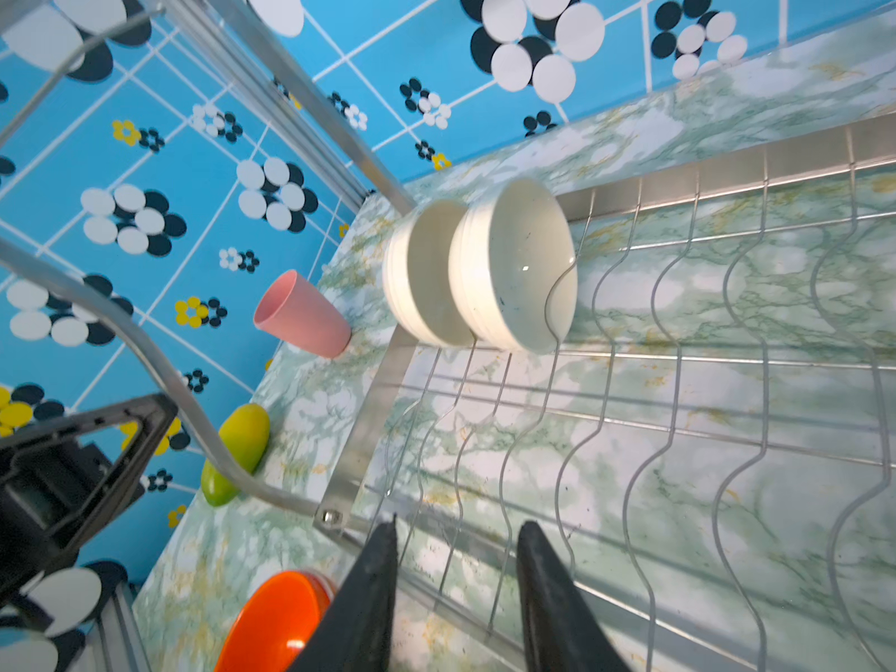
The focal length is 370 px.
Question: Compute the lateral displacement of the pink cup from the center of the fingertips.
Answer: 186 mm left, approximately.

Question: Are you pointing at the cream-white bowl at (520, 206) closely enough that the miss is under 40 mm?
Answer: No.

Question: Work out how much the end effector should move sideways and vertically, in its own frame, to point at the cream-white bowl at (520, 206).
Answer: You'd move 50 mm right and 43 mm up.

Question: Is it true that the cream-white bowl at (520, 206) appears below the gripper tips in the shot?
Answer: No.

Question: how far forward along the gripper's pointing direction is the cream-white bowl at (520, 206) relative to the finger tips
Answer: 205 mm or so.

